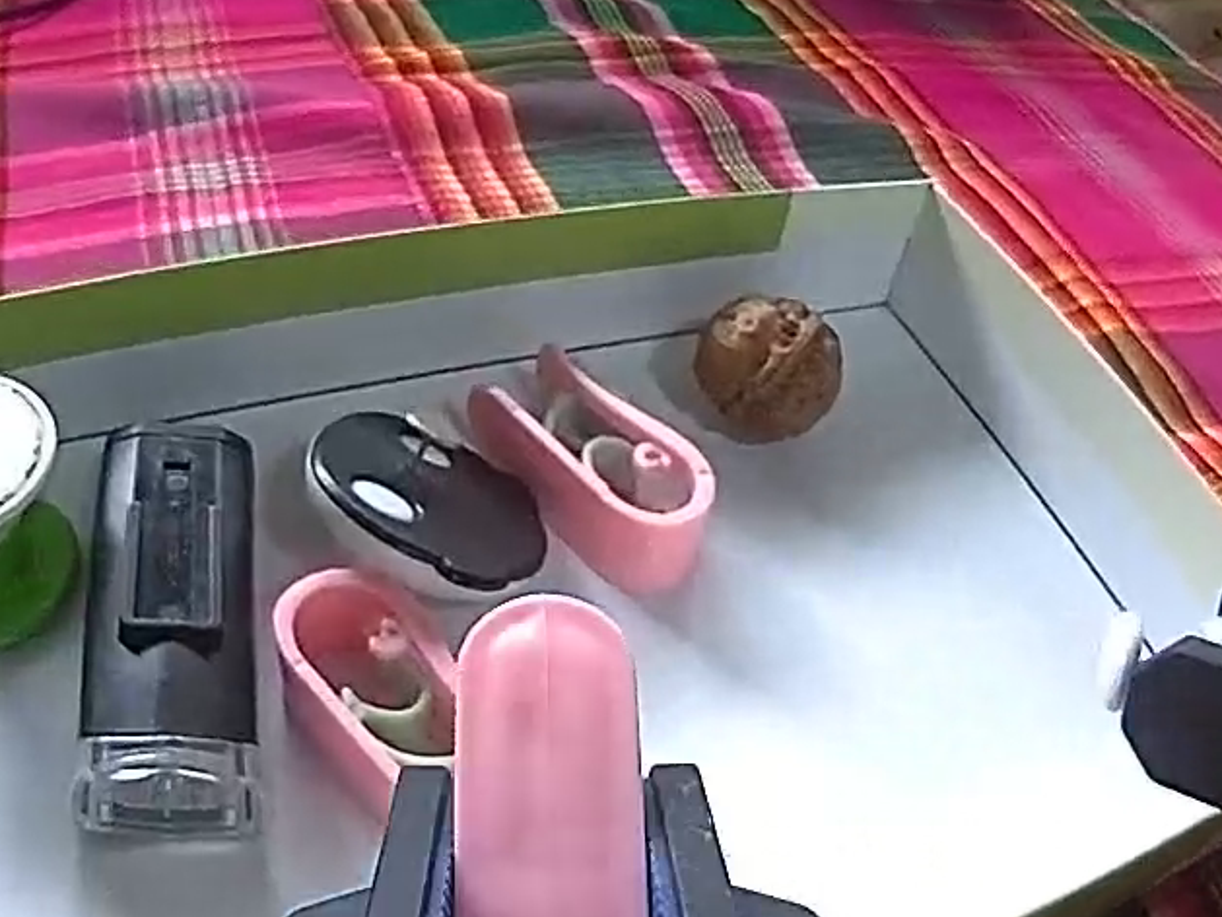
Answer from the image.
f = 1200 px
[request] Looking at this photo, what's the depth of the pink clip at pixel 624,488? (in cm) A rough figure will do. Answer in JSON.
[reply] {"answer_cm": 21}
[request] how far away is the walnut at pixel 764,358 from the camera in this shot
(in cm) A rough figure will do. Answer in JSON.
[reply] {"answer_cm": 22}
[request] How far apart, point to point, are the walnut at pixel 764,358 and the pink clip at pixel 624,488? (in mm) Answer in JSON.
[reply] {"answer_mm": 37}
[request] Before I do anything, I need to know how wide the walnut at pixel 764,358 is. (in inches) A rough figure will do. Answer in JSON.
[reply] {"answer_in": 1}
